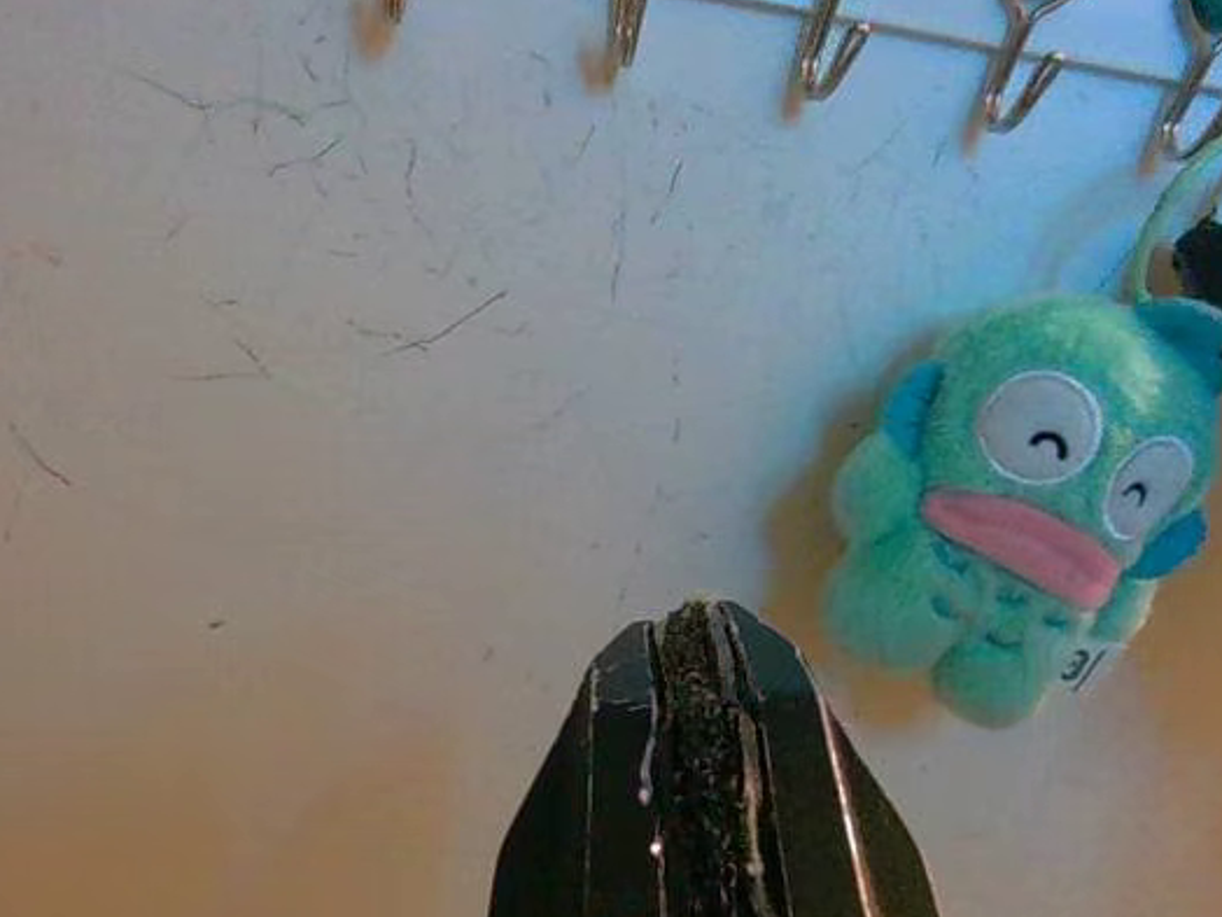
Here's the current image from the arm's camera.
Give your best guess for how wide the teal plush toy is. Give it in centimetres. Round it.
7
